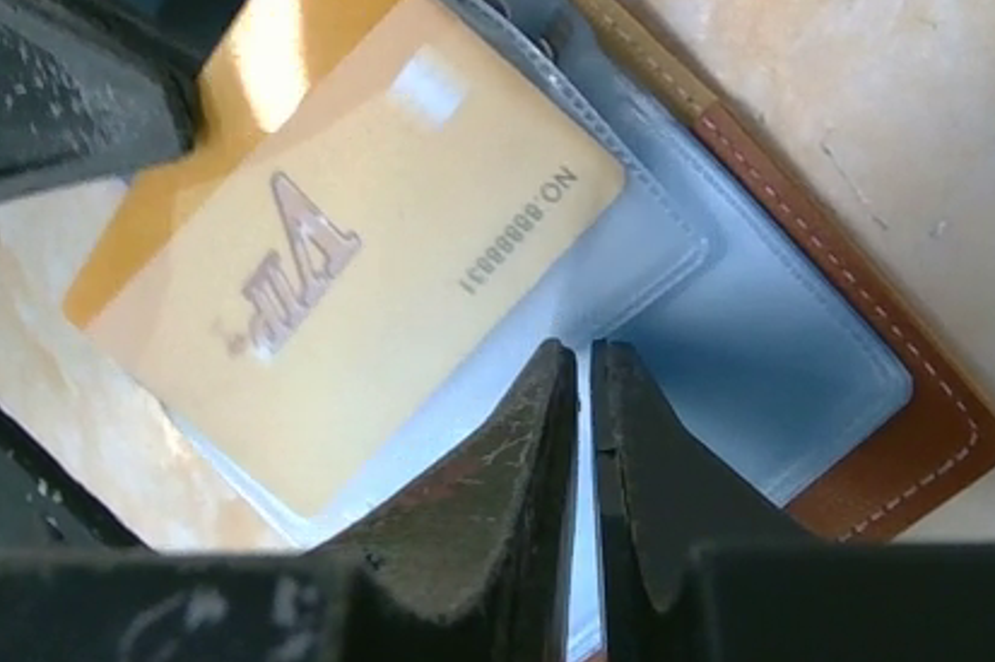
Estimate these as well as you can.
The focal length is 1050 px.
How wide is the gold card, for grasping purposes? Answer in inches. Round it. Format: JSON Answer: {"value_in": 2}
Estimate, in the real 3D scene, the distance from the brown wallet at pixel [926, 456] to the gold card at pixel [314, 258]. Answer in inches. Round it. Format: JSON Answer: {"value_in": 4}
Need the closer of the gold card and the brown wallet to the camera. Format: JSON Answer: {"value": "brown wallet"}
